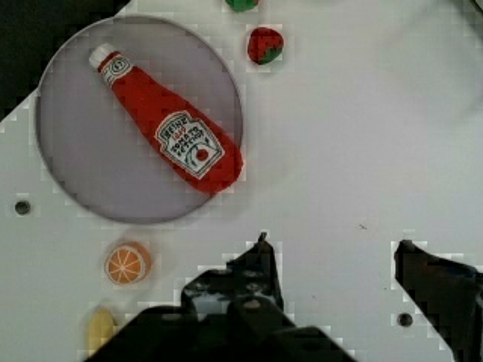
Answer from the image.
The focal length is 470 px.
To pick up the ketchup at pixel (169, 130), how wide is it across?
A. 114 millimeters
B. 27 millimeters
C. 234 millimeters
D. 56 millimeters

D

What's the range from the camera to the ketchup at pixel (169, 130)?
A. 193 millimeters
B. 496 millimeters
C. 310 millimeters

B

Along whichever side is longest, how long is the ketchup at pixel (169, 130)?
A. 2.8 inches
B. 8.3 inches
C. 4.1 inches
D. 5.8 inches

B

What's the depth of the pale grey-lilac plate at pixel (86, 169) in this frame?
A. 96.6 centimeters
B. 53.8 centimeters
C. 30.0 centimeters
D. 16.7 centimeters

B

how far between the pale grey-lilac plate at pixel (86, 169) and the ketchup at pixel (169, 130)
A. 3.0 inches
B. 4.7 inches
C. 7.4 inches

B

